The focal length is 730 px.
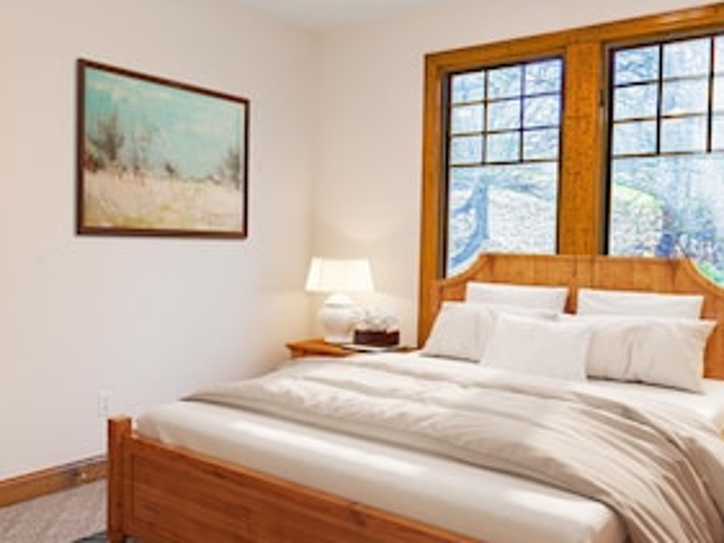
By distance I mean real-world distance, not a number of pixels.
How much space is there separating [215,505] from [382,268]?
266 cm

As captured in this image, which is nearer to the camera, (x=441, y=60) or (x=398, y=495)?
(x=398, y=495)

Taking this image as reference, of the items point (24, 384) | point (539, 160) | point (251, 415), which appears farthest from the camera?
point (539, 160)

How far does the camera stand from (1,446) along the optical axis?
3.33 metres

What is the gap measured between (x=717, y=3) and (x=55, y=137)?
3353mm

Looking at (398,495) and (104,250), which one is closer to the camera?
(398,495)

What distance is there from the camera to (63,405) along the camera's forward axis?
3592 millimetres

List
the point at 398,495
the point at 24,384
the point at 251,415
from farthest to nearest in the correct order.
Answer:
1. the point at 24,384
2. the point at 251,415
3. the point at 398,495

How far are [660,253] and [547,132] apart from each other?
0.92m

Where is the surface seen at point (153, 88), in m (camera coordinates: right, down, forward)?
(-1.18, -1.03, 3.93)

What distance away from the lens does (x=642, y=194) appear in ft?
13.3

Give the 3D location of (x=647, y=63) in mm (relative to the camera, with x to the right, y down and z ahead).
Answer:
(1509, -1131, 4026)

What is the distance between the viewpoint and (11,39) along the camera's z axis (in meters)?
3.24

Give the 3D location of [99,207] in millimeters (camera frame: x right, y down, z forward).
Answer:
(-1395, -344, 3691)

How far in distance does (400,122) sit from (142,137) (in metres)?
1.71

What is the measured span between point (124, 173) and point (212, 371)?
137 cm

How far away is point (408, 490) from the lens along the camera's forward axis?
2027 millimetres

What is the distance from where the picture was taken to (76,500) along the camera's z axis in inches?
138

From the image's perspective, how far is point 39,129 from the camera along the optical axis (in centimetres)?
339

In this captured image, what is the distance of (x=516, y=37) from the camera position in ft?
14.2

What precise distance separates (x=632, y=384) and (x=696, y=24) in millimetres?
1863

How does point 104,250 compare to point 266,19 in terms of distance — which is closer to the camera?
point 104,250

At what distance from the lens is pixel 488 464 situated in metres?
2.13
